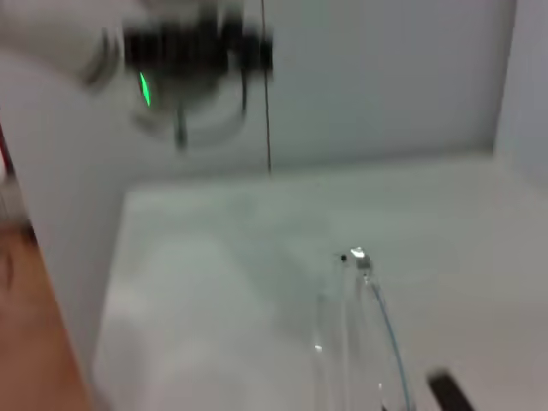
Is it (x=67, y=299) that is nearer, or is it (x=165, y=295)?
(x=165, y=295)

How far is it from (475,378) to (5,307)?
138.3cm

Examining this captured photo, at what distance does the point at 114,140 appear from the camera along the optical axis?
733mm

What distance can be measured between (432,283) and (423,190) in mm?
236

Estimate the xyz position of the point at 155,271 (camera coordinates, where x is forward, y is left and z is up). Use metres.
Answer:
(0.594, 0.142, -0.073)

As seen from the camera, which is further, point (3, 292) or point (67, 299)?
point (3, 292)

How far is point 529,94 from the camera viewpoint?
2.440 feet

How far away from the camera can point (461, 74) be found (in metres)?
0.784

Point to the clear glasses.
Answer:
[372,329]

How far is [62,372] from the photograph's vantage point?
4.045 feet

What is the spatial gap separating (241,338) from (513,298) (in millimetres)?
283

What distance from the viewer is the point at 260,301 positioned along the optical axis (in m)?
0.543

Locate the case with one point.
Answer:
(447, 391)

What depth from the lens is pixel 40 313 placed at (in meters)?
1.434

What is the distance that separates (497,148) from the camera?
2.760ft

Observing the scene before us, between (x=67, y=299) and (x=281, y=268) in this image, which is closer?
(x=281, y=268)

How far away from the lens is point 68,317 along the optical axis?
0.848 meters

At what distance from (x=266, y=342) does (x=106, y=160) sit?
0.397 metres

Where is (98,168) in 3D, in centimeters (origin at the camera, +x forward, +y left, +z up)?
(74.5, 25.9, 5.5)
